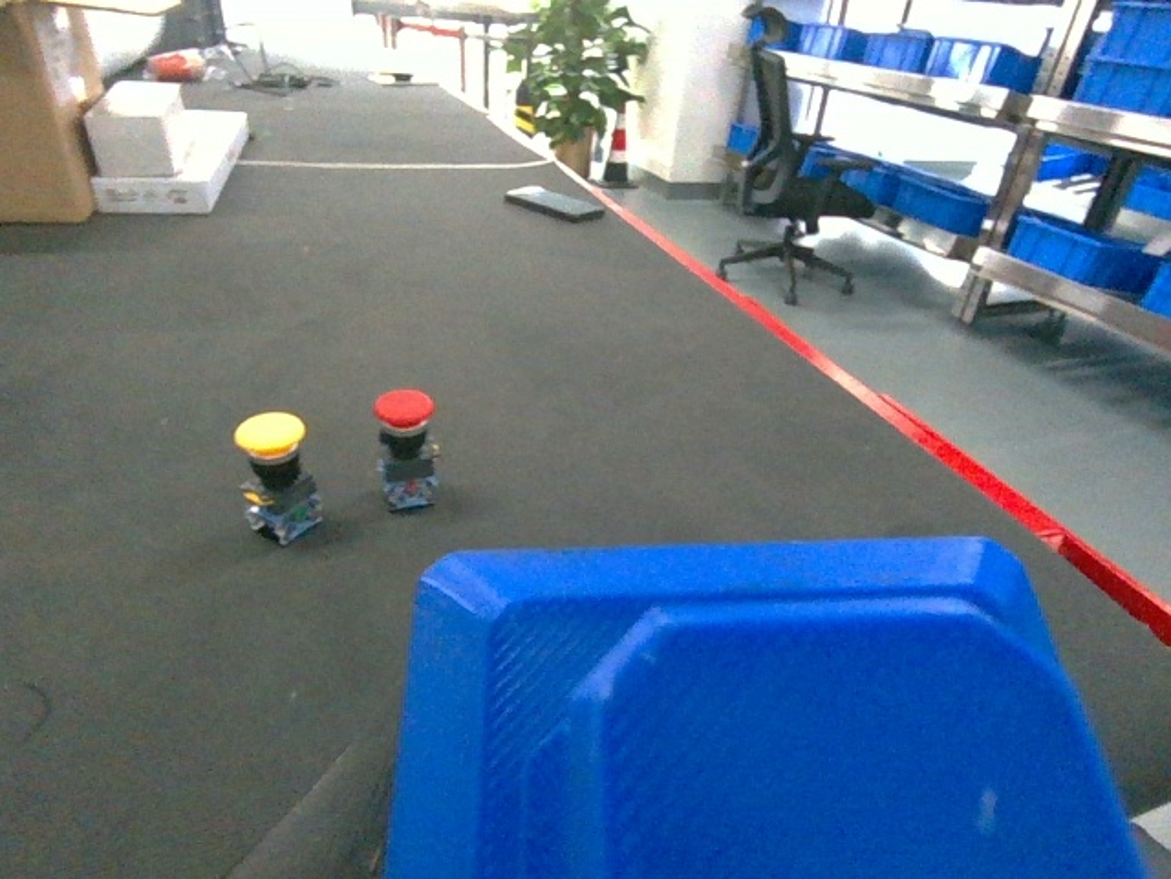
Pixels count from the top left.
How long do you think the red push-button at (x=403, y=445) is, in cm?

8.6 centimeters

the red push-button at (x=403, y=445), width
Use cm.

3.7 centimeters

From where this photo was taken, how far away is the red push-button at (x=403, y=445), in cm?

49.2 centimeters

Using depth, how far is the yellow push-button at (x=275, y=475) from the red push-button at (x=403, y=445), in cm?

8.1 centimeters

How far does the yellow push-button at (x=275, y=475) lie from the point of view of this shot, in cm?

45.3 centimeters

